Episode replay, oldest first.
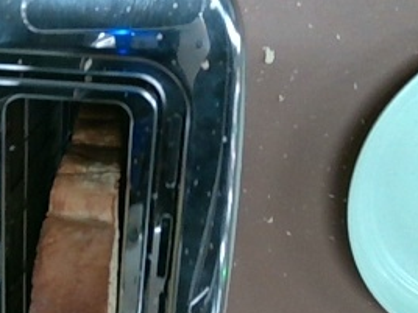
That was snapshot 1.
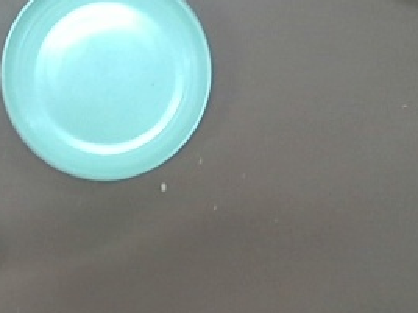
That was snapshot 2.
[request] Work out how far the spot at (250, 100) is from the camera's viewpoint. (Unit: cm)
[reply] It's 62.1 cm away.
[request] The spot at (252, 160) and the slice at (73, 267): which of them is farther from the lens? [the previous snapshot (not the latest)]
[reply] The spot at (252, 160) is farther.
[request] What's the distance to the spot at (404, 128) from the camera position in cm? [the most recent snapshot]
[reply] Around 65.8 cm.
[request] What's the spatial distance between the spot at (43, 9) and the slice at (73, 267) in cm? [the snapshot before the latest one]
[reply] About 7.0 cm, straight-line.
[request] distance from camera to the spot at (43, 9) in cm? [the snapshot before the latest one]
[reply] That's 15.6 cm.
